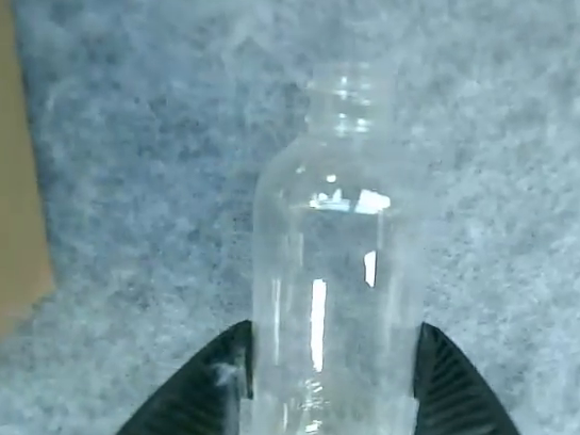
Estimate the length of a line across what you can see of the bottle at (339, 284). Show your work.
Real size ≈ 4.6 cm
Endpoints: (254, 283), (418, 285)
Size in the image = √((418 - 254)² + (285 - 283)²) = 164 px
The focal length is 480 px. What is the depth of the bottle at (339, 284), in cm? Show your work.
Distance = focal length × real size / size in the image = 480 × 4.6 / 164 = 13.5 cm
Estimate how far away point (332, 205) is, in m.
0.12
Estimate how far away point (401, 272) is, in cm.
13.0
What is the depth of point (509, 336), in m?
0.14
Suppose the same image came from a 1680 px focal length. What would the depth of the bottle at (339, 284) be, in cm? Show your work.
Distance = focal length × real size / size in the image = 1680 × 4.6 / 164 = 47.1 cm
